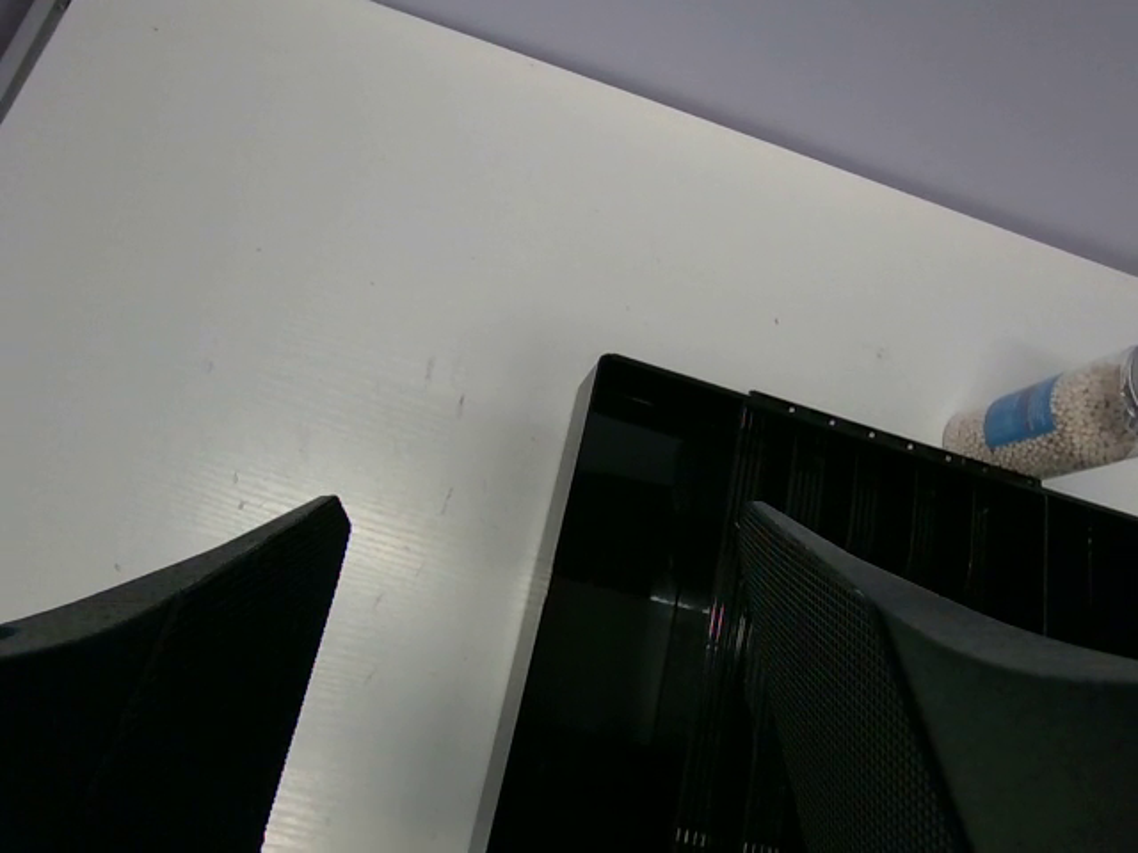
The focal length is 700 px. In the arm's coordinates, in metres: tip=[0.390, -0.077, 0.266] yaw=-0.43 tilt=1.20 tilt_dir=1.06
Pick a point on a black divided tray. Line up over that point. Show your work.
Black divided tray: at (642, 750)
Going straight down, the gripper lands at: (455, 599)
Offset right in the picture: about 0.107 m
Offset up in the picture: about -0.079 m
Picture right, in the arm's axes = (cos(yaw), sin(yaw)) = (cos(-0.43), sin(-0.43)) = (0.909, -0.417)
Picture up, in the arm's axes = (-sin(yaw), cos(yaw)) = (0.417, 0.909)
Move = offset right * picture right + offset up * picture up = 0.107 * (0.909, -0.417) + (-0.079) * (0.417, 0.909) = (0.064, -0.116) m
Target = tip + move = (0.390, -0.077) + (0.064, -0.116) = (0.454, -0.193) m
Length of the move = sqrt(0.064^2 + (-0.116)^2) = 0.132 m
Lined up to begin with (within 0.02 m)? 0.132 >= 0.02, so no
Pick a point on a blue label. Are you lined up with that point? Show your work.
Blue label: at (1021, 416)
Going straight down, the gripper lands at: (455, 599)
Offset right in the picture: about 0.332 m
Offset up in the picture: about 0.114 m
Picture right, in the arm's axes = (cos(yaw), sin(yaw)) = (cos(-0.43), sin(-0.43)) = (0.909, -0.417)
Picture up, in the arm's axes = (-sin(yaw), cos(yaw)) = (0.417, 0.909)
Move = offset right * picture right + offset up * picture up = 0.332 * (0.909, -0.417) + 0.114 * (0.417, 0.909) = (0.349, -0.035) m
Target = tip + move = (0.390, -0.077) + (0.349, -0.035) = (0.739, -0.112) m
Length of the move = sqrt(0.349^2 + (-0.035)^2) = 0.351 m
Lined up (within 0.02 m)? 0.351 >= 0.02, so no
